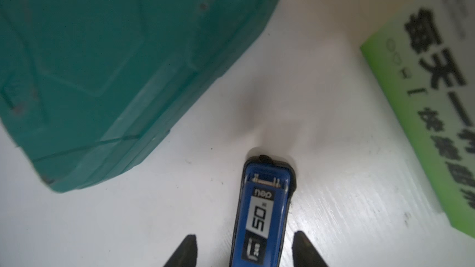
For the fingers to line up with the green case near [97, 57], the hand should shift 3.0 inches left.
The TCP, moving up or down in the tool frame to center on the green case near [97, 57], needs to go 3.2 inches up.
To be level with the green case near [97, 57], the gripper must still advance 1.6 inches.
